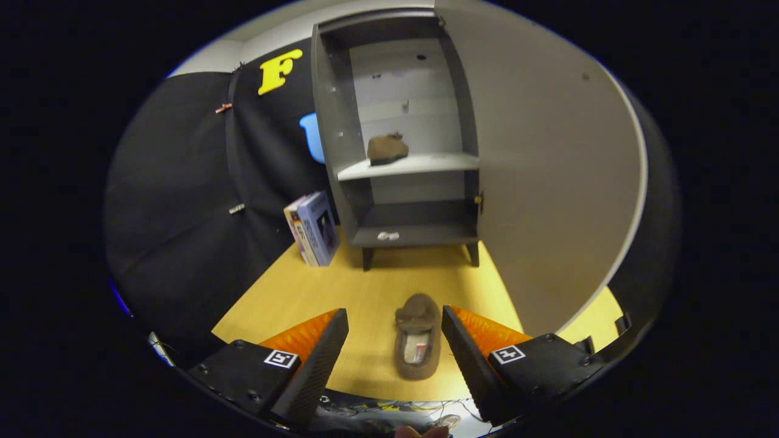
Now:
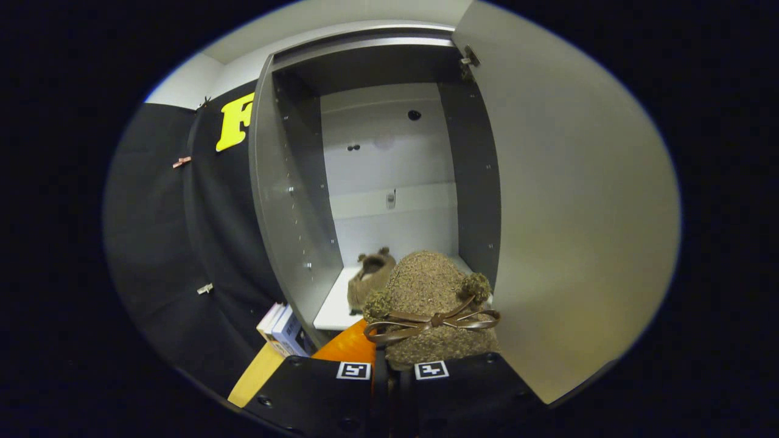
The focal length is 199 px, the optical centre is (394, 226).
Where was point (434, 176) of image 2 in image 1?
[438, 93]
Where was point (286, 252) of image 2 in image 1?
[328, 121]
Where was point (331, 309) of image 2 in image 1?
[353, 170]
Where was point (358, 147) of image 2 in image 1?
[379, 76]
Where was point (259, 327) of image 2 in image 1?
[287, 209]
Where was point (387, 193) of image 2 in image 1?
[402, 103]
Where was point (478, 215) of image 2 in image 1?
[466, 110]
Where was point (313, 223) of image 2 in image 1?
[345, 117]
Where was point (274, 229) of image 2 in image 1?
[323, 105]
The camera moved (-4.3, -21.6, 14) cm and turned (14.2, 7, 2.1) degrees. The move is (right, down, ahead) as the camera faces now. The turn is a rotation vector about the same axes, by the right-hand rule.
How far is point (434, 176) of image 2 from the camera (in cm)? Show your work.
Match in image 1: (438, 93)
Lens distortion: too large to triangulate
Estimated depth ≈ 49.4 cm
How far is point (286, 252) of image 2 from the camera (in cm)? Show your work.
Match in image 1: (328, 121)
Lens distortion: too large to triangulate
Estimated depth ≈ 27.4 cm
